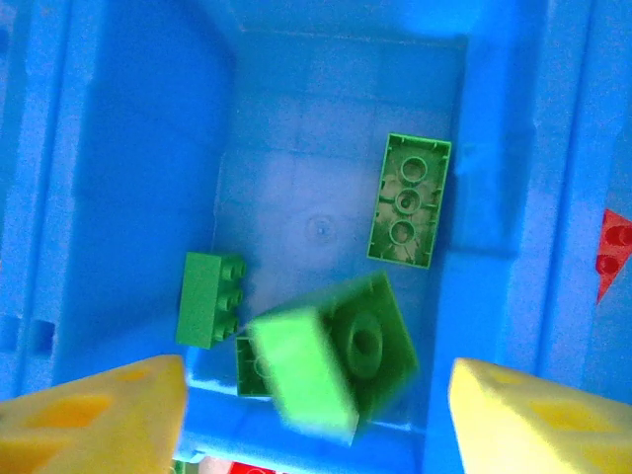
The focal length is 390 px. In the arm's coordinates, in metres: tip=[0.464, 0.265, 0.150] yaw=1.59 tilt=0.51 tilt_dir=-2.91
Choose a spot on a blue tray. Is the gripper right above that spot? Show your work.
Blue tray: at (128, 178)
Going straight down, the gripper lands at: (344, 303)
Offset right in the picture: about -0.077 m
Offset up in the picture: about 0.056 m
Picture right, in the arm's axes = (cos(yaw), sin(yaw)) = (cos(1.59), sin(1.59)) = (-0.019, 1.000)
Picture up, in the arm's axes = (-sin(yaw), cos(yaw)) = (-1.000, -0.019)
Move = offset right * picture right + offset up * picture up = -0.077 * (-0.019, 1.000) + 0.056 * (-1.000, -0.019) = (-0.055, -0.078) m
New position = tip + move = (0.464, 0.265) + (-0.055, -0.078) = (0.409, 0.187) m
Length of the move = sqrt((-0.055)^2 + (-0.078)^2) = 0.095 m
Lined up (within 0.02 m)? 0.095 >= 0.02, so no
